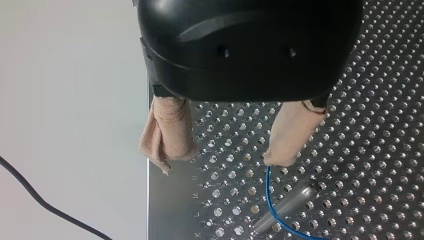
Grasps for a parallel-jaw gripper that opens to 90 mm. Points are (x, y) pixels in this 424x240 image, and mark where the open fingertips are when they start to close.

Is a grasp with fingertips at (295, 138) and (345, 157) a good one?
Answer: No

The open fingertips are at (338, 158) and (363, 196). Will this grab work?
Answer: No

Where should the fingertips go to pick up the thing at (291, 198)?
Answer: [[266, 191], [320, 212]]

